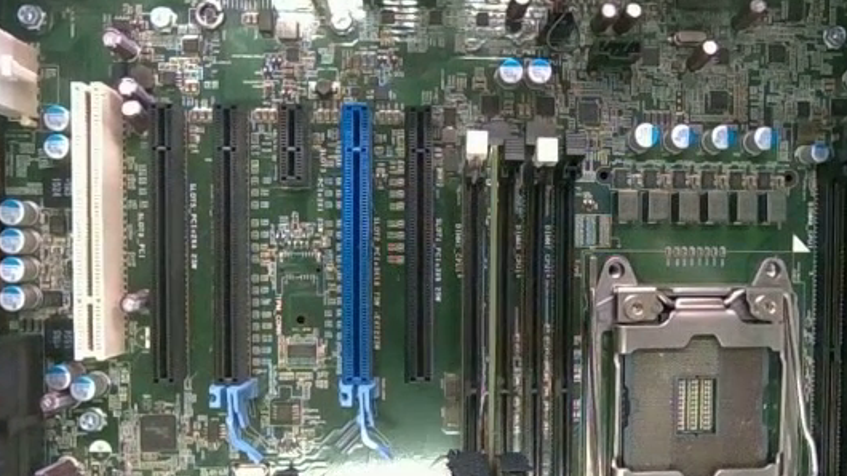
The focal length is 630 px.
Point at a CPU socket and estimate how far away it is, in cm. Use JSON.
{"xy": [697, 428], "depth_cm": 21.7}
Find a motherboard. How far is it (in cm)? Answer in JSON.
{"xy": [345, 245], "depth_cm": 20.4}
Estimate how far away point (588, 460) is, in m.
0.216
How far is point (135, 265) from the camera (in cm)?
20.6
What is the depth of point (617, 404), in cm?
21.4
